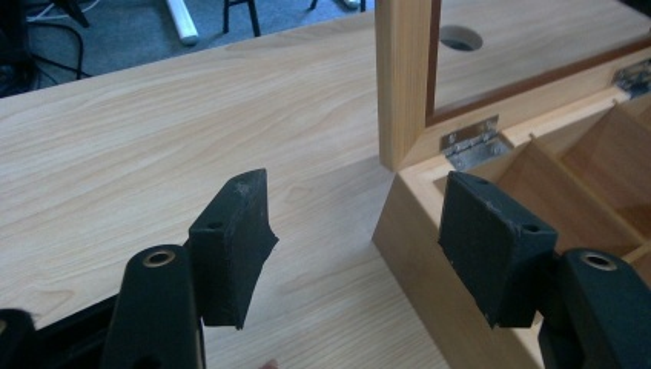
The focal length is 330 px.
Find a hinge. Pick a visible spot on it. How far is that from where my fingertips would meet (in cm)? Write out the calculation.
Where the fingertips would meet: at (354, 206), depth ≈ 11.4 cm
Hinge: at (473, 145), depth ≈ 17.2 cm
Ahead = object depth - fingertip depth = 17.2 - 11.4 = 5.8 cm
Right of the fingertips ≈ 6.7 cm
Down from the fingertips ≈ -2.8 cm
Total distance = √(ahead² + right² + down²) = √(5.8² + 6.7² + (-2.8)²) = 9.3 cm
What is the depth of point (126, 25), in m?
1.394
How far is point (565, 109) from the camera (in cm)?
19.1
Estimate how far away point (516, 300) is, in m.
0.075
